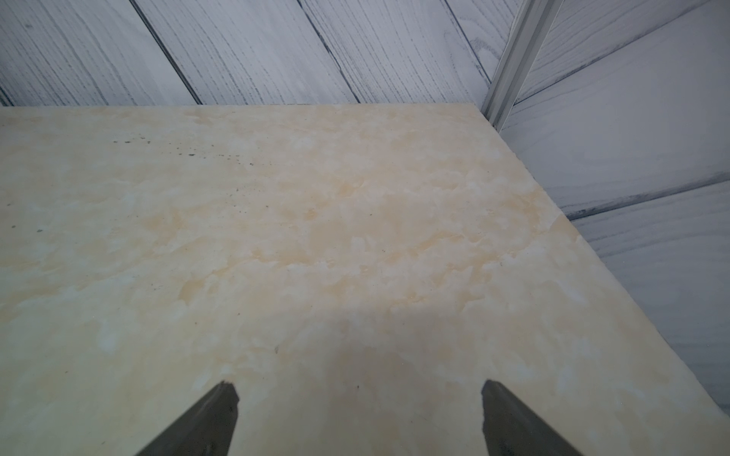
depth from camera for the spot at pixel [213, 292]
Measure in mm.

~187 mm

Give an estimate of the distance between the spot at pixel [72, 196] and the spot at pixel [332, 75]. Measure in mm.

~304 mm

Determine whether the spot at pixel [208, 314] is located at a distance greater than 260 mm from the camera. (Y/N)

N

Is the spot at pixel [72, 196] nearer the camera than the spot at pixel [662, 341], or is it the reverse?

the spot at pixel [662, 341]

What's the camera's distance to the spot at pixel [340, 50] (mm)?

~326 mm

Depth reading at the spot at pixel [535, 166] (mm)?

~336 mm

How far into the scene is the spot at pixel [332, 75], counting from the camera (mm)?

~346 mm

